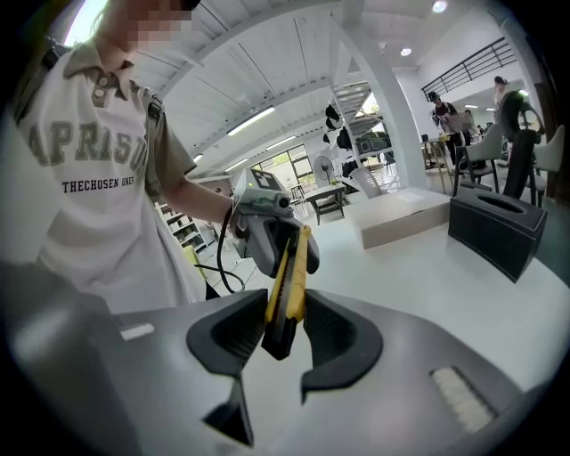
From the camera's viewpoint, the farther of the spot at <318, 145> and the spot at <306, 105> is the spot at <318, 145>.
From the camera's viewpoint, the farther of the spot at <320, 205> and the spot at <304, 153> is the spot at <304, 153>.
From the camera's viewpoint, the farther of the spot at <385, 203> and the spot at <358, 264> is the spot at <385, 203>.
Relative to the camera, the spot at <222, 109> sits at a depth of 205 cm.
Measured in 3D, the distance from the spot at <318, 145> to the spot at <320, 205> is 340 cm.
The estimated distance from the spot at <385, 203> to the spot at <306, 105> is 413 cm.
